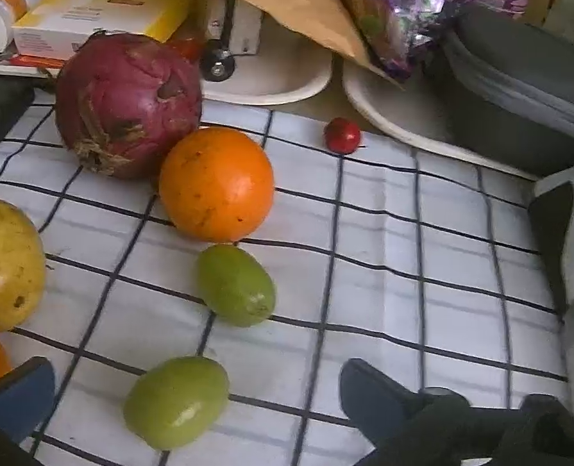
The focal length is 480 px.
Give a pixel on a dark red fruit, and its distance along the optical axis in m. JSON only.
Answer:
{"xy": [128, 103], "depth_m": 0.199}

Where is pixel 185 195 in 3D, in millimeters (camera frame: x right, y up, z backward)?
(-43, 16, -201)

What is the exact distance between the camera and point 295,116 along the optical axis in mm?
300

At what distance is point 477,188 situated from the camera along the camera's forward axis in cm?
28.7

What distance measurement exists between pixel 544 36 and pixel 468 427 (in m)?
0.32

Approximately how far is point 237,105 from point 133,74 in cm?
10.6

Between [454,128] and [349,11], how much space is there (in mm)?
116

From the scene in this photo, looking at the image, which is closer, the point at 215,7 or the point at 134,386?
the point at 134,386

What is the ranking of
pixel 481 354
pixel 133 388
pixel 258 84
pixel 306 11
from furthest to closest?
pixel 258 84 → pixel 306 11 → pixel 481 354 → pixel 133 388

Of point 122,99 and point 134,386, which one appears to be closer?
point 134,386

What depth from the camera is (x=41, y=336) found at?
178mm

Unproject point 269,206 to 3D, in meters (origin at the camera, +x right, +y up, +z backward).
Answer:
(-0.008, 0.012, -0.212)

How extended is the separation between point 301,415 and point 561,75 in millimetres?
245

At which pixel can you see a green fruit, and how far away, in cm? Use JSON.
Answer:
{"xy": [177, 401], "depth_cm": 15.0}

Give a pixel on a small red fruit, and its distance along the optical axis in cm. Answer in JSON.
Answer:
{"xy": [341, 135], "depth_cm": 27.7}

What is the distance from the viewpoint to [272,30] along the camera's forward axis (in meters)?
0.36

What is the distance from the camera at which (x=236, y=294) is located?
18.8 cm

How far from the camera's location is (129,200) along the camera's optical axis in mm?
236

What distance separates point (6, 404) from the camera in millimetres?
91

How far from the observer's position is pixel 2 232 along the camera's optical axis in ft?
0.51
